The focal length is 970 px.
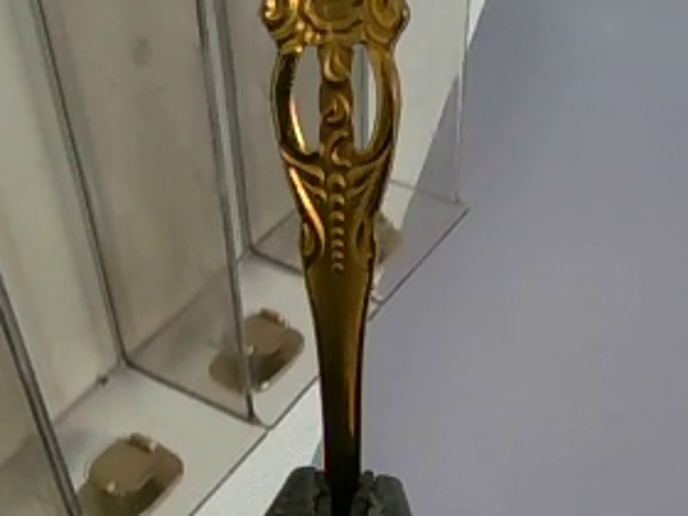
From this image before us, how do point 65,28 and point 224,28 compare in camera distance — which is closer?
point 65,28

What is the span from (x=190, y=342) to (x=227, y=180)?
6.5cm

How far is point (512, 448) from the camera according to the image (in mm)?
578

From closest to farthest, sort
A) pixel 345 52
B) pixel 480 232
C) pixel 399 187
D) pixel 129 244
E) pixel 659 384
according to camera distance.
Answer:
pixel 345 52 < pixel 129 244 < pixel 399 187 < pixel 659 384 < pixel 480 232

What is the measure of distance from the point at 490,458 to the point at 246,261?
0.24 metres

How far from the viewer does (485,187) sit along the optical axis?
60.7 centimetres

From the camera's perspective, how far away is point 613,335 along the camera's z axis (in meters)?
0.57

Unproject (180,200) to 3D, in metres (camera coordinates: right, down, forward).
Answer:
(-0.060, -0.020, 0.365)

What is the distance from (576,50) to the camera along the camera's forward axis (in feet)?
1.97

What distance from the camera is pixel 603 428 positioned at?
55.9 centimetres

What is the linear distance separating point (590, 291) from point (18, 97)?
1.253ft

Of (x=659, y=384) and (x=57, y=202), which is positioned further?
(x=659, y=384)

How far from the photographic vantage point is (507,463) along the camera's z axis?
1.893ft

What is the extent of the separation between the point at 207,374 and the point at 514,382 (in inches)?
10.74

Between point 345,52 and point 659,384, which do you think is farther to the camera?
point 659,384

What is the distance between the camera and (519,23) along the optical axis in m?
0.61

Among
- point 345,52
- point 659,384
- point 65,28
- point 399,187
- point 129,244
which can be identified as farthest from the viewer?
point 659,384

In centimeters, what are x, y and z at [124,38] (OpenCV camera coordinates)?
(-6.8, -6.7, 31.5)

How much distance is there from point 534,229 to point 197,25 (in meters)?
0.31

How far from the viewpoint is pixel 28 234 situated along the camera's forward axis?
305 millimetres

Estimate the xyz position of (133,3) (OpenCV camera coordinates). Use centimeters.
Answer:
(-6.5, -7.8, 31.5)

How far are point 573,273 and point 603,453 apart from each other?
109 millimetres

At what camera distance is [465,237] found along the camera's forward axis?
0.61m
